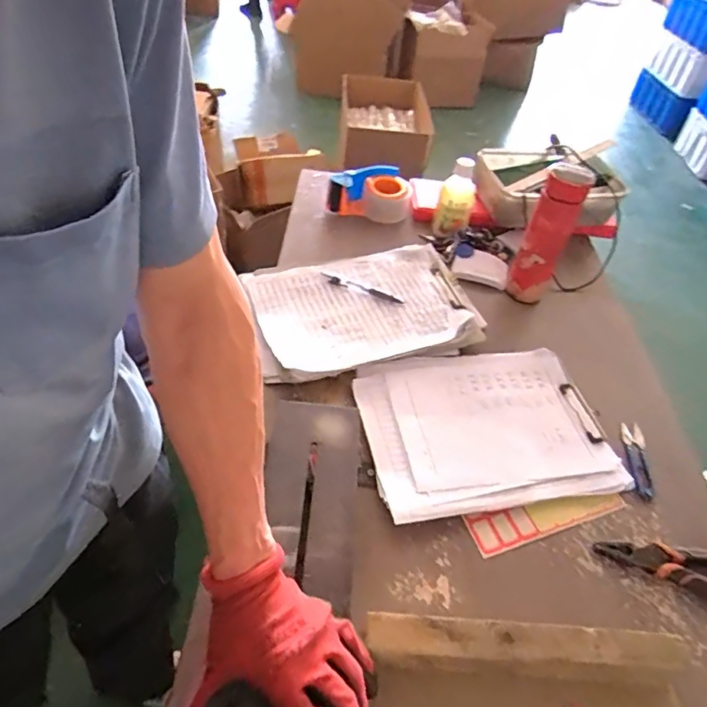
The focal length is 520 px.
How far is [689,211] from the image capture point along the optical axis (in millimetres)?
2096

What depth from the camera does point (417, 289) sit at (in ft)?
2.643

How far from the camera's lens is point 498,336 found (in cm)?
87.8

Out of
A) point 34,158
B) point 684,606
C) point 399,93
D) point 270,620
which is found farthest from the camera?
point 399,93

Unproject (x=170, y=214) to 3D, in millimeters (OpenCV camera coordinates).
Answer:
(-107, -82, 302)

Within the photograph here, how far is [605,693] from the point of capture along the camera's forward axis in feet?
1.650

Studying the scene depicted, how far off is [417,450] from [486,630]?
213mm

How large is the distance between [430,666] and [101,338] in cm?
41.1

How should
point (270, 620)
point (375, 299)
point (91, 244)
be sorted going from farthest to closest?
point (375, 299) > point (270, 620) > point (91, 244)

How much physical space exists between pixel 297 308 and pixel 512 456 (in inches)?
14.03

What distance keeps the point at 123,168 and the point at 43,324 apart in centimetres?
8.5

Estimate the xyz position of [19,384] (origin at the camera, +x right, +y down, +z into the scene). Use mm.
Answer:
(-170, 15, 269)

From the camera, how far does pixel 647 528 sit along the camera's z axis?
2.004 ft

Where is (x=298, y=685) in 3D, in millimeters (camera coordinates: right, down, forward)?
(-40, 241, 401)

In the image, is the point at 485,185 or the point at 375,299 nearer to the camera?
the point at 375,299

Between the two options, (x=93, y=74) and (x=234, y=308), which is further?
(x=234, y=308)

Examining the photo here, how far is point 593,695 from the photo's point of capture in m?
0.503

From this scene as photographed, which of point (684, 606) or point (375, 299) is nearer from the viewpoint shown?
point (684, 606)

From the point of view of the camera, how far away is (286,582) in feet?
1.520

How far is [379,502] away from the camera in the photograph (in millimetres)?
600

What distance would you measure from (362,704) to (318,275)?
55.1 cm

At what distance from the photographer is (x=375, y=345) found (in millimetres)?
729

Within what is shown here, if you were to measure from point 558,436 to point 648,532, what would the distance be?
0.137 m
